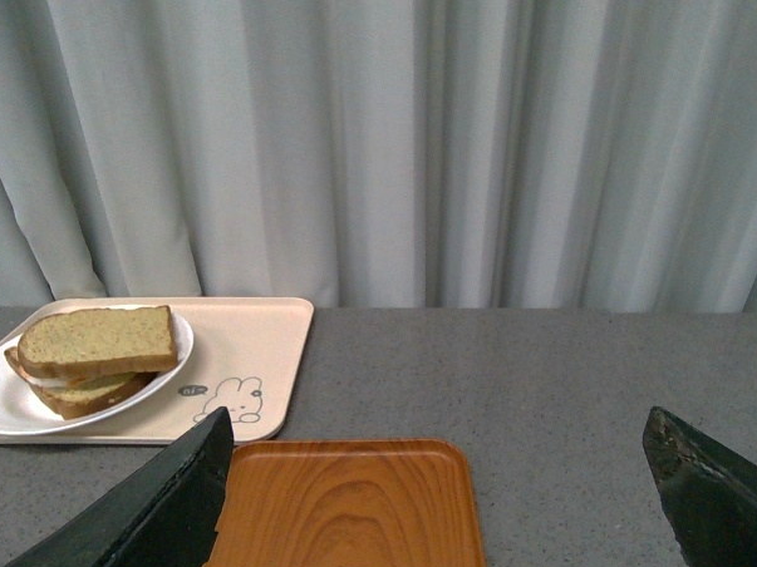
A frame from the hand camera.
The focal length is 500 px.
Query: Tell me which way, left or right, the TCP should go for the orange tray at (363,521). Answer in a sentence.
Result: The orange tray at (363,521) is positioned to the gripper's left.
Query: Looking down the gripper's axis, how far ahead of the tips is the orange tray at (363,521)? Answer in a sentence.
Result: Measured along the approach axis, the fingertips are short of the orange tray at (363,521) by 18.6 centimeters.
